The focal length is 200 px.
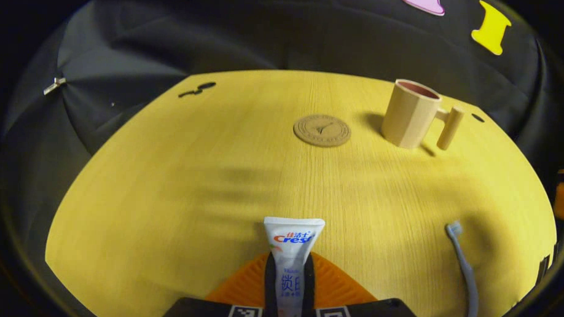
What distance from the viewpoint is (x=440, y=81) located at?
0.46 m

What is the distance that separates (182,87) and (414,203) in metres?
0.65

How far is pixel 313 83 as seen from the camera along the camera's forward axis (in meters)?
0.50

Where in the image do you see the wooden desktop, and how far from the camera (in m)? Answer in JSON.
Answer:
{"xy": [176, 178], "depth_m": 0.239}

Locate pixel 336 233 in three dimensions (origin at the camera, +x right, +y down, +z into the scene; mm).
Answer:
(54, 85, 179)

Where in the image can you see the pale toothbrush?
[464,270]

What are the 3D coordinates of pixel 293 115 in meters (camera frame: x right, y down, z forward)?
(0.022, -0.090, 0.356)

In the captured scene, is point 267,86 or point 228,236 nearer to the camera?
point 228,236

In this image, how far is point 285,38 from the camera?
465 mm

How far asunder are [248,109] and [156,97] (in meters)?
0.47

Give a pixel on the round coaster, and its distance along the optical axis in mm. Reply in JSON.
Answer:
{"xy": [321, 131], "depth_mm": 310}

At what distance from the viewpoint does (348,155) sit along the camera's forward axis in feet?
0.88

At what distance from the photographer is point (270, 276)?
95 mm

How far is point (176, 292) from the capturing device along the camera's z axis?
0.408 ft

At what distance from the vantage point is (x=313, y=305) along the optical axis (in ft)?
0.21

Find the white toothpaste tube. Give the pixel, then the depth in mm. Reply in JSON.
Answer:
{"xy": [293, 235], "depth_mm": 130}

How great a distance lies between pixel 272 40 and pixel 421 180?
0.54 metres

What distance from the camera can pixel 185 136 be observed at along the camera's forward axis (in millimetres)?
315

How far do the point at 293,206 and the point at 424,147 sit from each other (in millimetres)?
266

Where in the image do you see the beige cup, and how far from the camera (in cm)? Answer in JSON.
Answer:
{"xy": [411, 113], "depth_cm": 24.1}

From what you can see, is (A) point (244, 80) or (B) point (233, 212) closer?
(B) point (233, 212)

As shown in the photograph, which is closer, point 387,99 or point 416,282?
point 416,282
